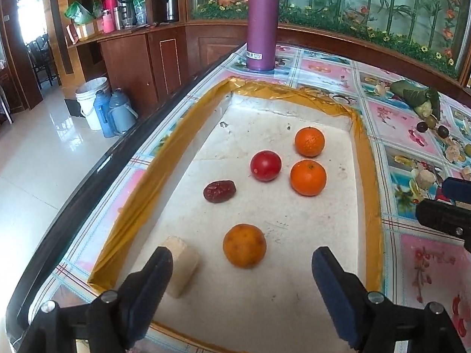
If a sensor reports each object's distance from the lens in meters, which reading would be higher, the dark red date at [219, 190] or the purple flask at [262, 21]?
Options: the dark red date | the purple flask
the purple flask
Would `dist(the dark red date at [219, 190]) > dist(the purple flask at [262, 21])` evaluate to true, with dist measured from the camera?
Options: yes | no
no
